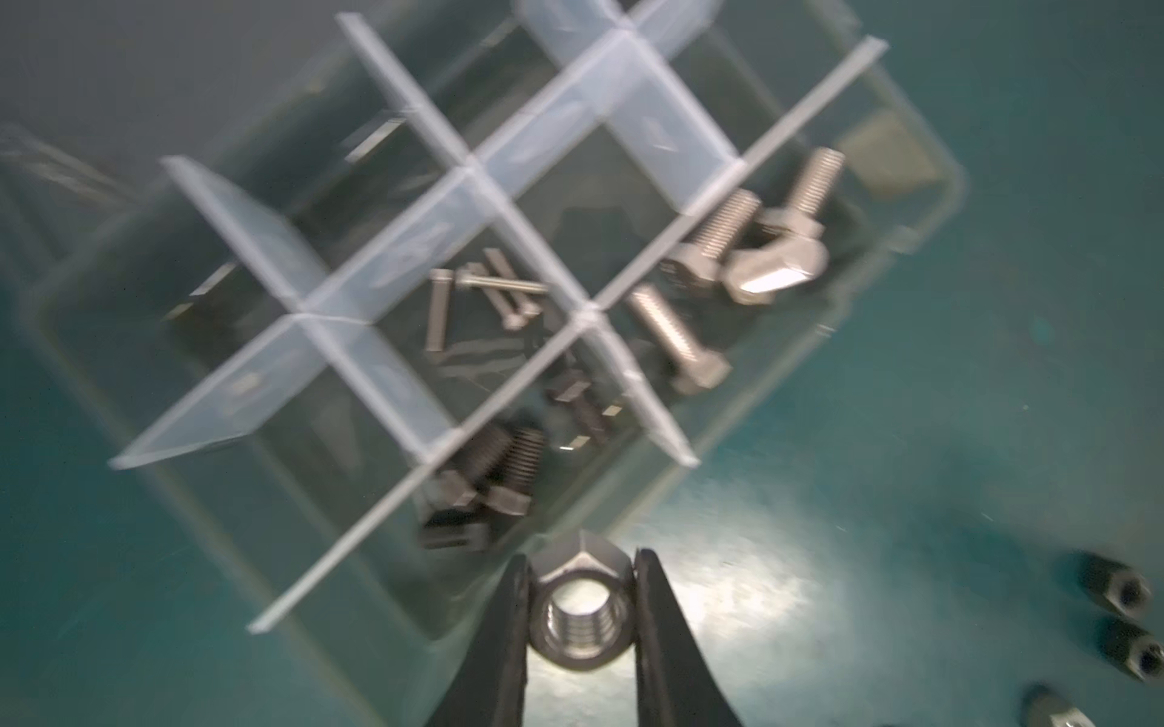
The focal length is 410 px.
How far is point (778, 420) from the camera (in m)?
0.199
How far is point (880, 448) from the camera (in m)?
0.202
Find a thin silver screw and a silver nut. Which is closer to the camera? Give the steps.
Thin silver screw: at (442, 276), depth ~ 18.2 cm
Silver nut: at (579, 640), depth ~ 7.1 cm
Comparison: 7.1 < 18.2
Closer to the camera: silver nut
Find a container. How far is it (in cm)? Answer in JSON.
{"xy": [248, 294], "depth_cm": 18.2}
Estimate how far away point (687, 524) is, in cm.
19.5
